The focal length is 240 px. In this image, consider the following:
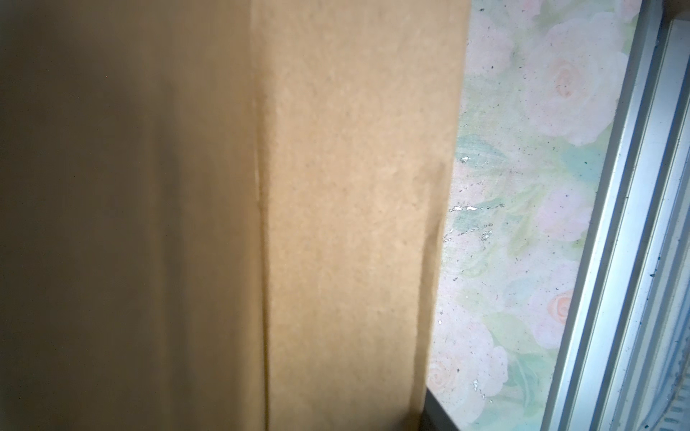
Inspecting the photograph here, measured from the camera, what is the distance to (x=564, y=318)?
0.23 metres

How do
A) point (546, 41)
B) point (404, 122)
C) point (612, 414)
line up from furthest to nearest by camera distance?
point (612, 414) > point (546, 41) > point (404, 122)

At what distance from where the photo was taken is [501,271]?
0.739ft

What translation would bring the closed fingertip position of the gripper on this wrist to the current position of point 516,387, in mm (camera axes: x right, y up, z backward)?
(180, -89, -144)

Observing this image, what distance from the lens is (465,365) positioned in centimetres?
23.6

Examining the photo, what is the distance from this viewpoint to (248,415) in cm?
6.5

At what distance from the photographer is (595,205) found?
216 millimetres

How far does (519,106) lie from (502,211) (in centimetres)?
8.6

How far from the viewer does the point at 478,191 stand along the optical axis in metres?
0.22

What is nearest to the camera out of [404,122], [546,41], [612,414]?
[404,122]

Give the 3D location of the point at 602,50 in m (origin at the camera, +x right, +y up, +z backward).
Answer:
(0.222, 0.144, -0.202)

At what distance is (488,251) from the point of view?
224mm

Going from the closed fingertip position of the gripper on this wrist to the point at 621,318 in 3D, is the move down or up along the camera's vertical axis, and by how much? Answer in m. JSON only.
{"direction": "down", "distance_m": 0.021}

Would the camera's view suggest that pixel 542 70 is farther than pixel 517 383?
No

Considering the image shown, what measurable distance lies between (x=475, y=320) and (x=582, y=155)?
0.17m

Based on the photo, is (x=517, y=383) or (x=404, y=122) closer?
(x=404, y=122)

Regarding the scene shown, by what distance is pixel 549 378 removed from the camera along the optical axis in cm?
23.6

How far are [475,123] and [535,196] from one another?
0.08m

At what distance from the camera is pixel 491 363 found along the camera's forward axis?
23.6 cm

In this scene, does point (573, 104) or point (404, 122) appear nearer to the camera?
point (404, 122)

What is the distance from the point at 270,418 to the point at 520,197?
25.1 cm

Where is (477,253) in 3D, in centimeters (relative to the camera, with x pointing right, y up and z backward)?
(13.2, -1.6, -22.4)

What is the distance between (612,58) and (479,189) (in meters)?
0.14

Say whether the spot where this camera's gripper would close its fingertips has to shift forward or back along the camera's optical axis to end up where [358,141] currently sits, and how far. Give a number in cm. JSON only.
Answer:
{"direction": "back", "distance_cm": 3.8}

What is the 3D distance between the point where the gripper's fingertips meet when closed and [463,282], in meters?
0.18

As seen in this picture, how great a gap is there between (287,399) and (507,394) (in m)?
0.27

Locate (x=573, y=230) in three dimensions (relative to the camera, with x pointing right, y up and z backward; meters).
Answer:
(0.216, 0.004, -0.219)
